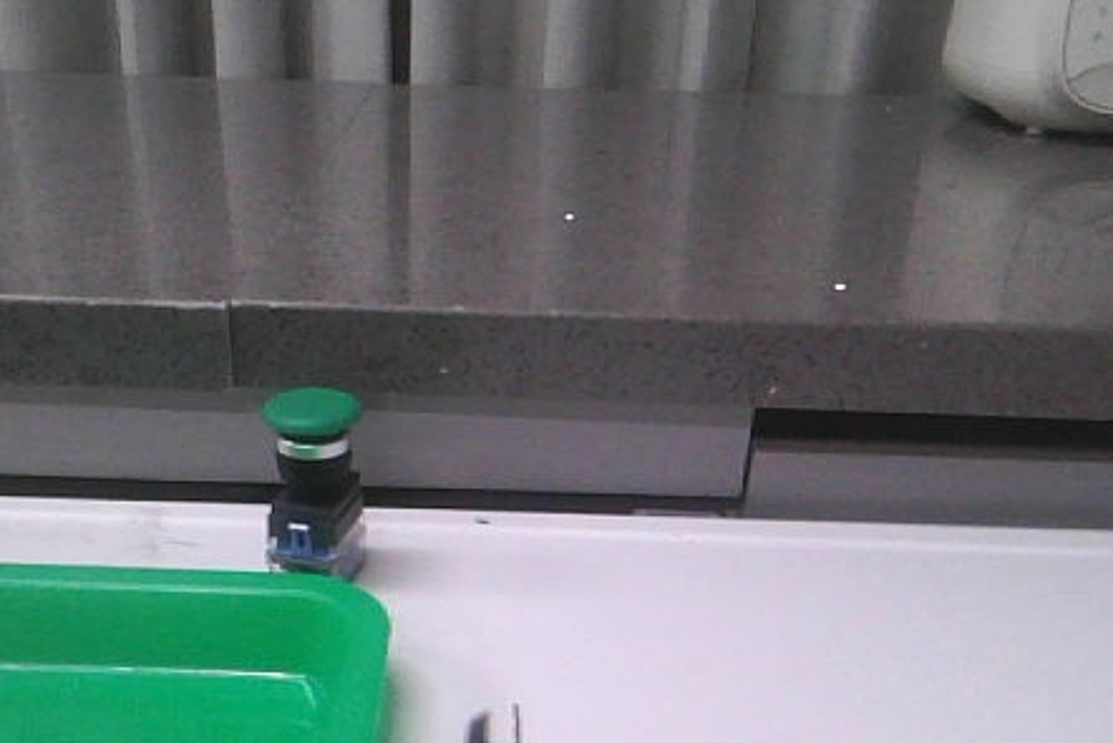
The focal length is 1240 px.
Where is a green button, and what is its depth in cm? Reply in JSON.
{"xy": [313, 479], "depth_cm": 46.9}
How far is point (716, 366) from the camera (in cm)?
51.3
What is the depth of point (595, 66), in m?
1.07
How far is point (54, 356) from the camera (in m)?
0.52
